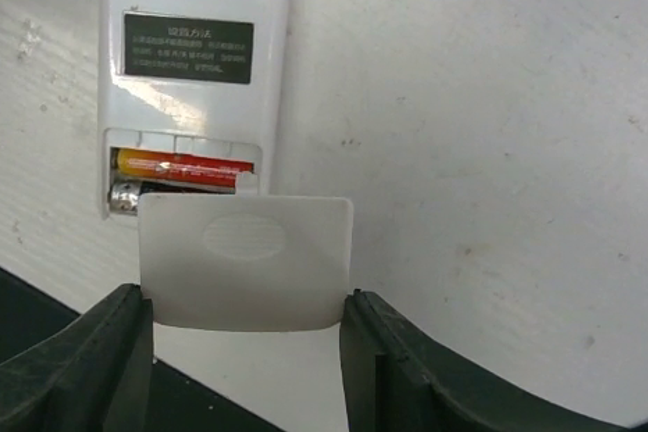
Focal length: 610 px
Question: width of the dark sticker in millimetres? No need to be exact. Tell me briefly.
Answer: Probably around 16 mm.

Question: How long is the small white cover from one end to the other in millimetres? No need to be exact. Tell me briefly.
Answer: Approximately 48 mm.

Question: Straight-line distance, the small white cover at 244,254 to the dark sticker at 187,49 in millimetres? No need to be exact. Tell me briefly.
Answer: Close to 68 mm.

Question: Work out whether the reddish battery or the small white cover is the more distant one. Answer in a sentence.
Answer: The reddish battery is further away.

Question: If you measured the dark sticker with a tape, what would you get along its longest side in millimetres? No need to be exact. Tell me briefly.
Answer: 37 mm end to end.

